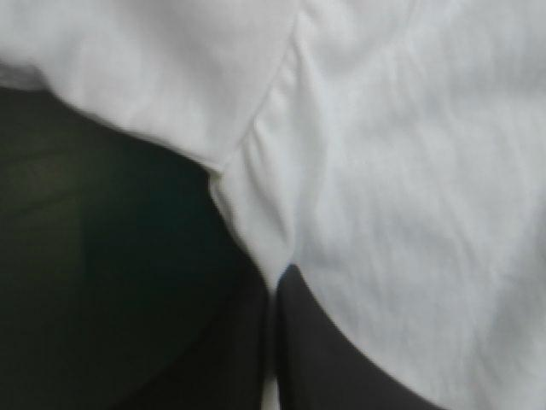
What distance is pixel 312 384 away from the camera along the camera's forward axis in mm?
64

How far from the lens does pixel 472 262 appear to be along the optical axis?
140 mm

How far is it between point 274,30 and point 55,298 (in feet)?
0.293

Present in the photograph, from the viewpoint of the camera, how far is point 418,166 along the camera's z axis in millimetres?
129

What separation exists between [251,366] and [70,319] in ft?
0.217

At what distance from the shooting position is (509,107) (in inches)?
5.33

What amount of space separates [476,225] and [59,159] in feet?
0.409

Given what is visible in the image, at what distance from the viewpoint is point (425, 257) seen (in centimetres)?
13.3

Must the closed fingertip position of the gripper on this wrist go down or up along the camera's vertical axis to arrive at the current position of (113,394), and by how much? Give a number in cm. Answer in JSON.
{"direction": "down", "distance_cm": 2.8}

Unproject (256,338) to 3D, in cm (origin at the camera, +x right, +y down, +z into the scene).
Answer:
(-0.3, 2.9, 8.0)

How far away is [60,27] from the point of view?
3.70 inches

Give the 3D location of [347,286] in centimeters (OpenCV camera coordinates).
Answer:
(2.4, 3.1, 12.8)

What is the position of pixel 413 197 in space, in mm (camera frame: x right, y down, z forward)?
(44, 4, 129)

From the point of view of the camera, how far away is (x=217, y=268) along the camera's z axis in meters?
0.114

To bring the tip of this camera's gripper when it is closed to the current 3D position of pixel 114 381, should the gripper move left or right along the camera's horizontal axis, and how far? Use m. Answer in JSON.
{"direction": "left", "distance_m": 0.045}

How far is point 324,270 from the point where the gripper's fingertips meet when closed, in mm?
16

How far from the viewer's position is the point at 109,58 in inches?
3.85

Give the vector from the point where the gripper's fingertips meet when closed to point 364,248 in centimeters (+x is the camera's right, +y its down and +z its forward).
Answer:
(2.7, -1.2, 0.7)

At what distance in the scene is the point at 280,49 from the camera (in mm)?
108

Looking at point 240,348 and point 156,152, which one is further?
point 156,152

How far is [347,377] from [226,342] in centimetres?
2.3

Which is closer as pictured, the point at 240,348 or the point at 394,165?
the point at 240,348

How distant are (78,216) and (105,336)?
0.115 ft

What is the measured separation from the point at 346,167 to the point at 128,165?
0.195 ft
